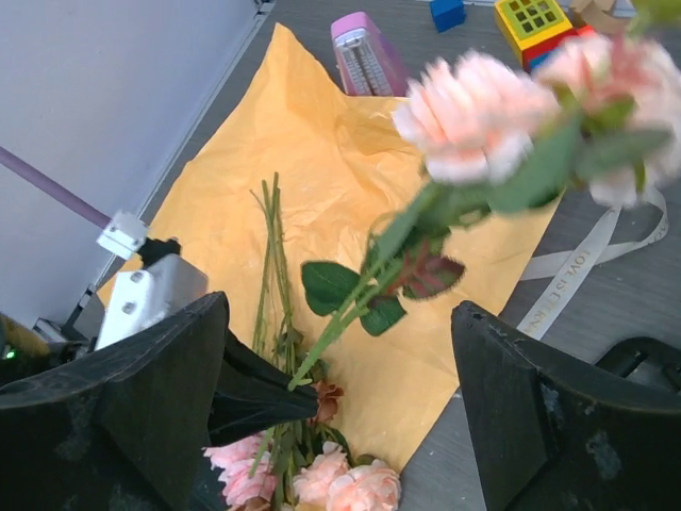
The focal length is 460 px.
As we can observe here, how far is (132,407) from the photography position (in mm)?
86

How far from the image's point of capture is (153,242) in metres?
0.241

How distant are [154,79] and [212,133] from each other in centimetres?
14.5

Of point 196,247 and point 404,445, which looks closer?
point 404,445

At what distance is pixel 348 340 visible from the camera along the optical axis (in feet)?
1.798

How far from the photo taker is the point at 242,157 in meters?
0.733

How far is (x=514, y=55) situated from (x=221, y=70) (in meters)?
0.522

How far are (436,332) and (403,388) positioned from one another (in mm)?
70

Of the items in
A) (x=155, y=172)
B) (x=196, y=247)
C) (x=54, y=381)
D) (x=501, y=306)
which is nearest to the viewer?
(x=54, y=381)

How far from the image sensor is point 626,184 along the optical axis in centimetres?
18.3

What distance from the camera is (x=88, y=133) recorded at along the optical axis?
74.3 cm

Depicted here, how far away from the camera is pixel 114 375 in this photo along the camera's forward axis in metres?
0.084

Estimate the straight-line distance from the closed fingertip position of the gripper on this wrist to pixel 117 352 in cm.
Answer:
7.0

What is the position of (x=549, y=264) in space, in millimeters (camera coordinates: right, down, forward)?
(226, 10, 493)

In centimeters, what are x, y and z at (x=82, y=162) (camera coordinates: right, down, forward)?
(-42.0, -15.2, 75.1)

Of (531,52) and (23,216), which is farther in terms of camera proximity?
(23,216)

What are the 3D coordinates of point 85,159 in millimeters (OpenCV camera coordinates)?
(-416, -157, 753)

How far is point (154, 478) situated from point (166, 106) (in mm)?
852

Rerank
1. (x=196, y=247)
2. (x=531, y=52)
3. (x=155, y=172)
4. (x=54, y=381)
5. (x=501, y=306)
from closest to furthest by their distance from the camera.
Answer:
(x=54, y=381)
(x=501, y=306)
(x=531, y=52)
(x=196, y=247)
(x=155, y=172)

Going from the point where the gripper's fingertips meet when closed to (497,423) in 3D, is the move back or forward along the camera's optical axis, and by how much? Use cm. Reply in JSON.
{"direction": "back", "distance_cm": 4.4}

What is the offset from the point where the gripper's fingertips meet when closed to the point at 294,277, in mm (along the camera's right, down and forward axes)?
(-60, 11, 459)

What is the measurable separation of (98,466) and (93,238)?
84.0cm

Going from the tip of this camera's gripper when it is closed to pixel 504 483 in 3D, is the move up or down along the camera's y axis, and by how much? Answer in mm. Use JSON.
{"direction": "down", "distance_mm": 33}

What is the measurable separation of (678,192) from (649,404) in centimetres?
51.5

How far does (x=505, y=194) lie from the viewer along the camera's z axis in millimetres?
186

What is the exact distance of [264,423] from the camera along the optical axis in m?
0.327

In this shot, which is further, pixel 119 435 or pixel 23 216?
pixel 23 216
